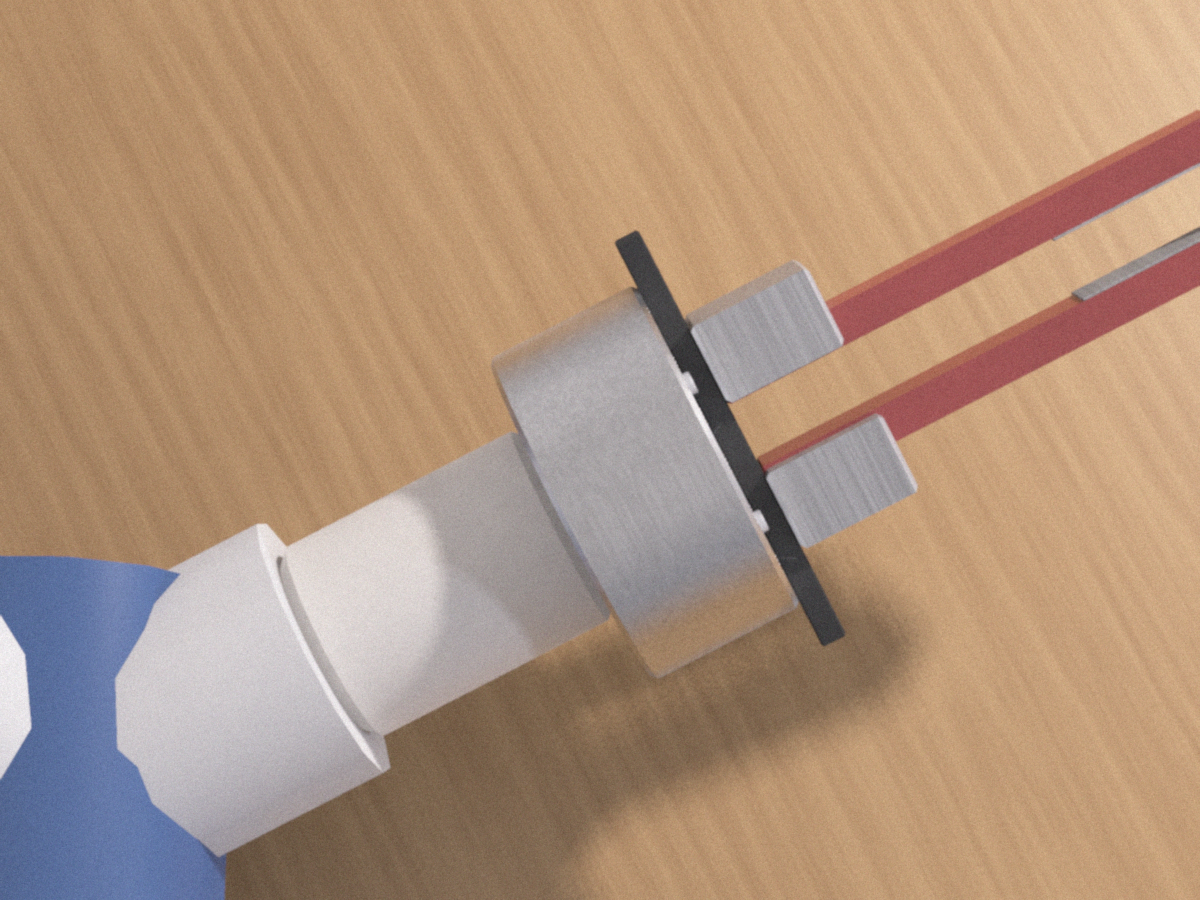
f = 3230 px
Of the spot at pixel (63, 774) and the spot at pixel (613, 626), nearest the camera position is the spot at pixel (63, 774).
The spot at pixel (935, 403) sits 707 millimeters from the camera.
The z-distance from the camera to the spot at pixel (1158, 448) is 808 millimeters.
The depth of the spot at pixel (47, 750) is 682 millimeters.
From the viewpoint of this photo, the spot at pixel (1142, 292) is 705 millimeters away.
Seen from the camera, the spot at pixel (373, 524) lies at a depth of 703 millimeters.
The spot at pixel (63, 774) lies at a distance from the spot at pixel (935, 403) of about 204 millimeters.
